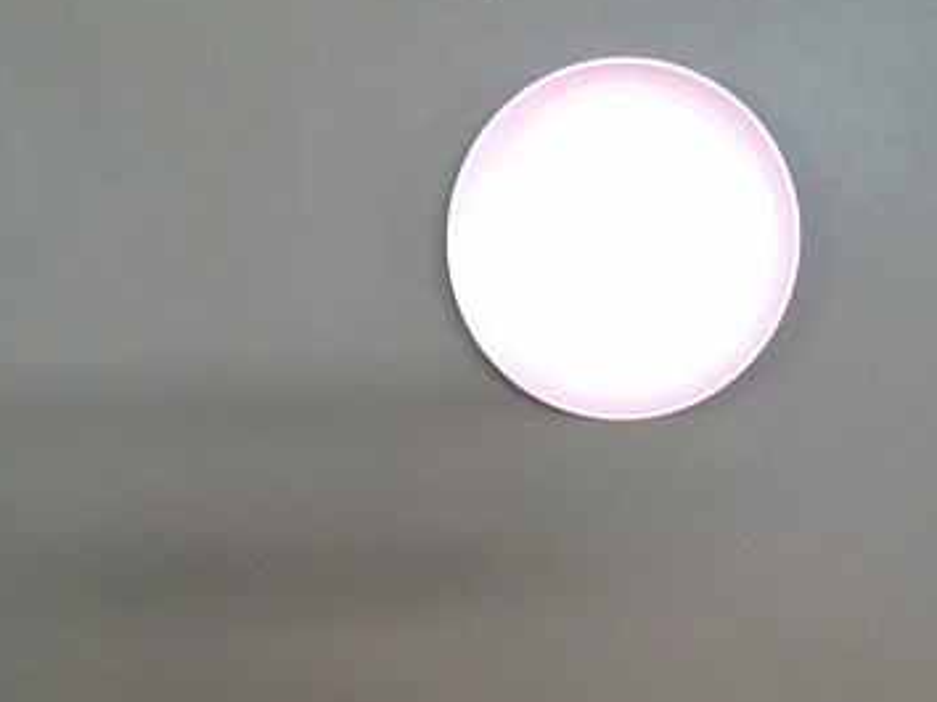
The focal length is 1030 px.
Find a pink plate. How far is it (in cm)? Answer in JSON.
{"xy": [623, 210], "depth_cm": 58.1}
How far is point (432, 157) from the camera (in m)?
0.58
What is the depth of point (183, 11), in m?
0.56
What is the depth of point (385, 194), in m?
0.58
